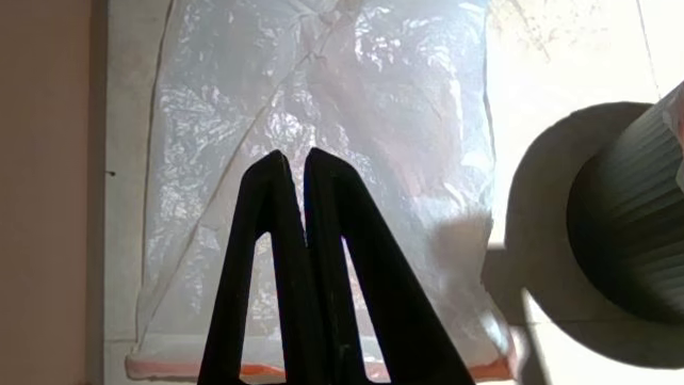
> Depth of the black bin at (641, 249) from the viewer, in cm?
Approximately 64.5 cm.
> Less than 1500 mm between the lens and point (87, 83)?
yes
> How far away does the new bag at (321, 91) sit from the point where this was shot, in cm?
Maybe 67.6 cm.
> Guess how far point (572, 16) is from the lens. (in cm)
Roughly 89.2 cm.
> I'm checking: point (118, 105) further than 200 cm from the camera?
no
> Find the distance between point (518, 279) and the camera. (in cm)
Roughly 77.1 cm.
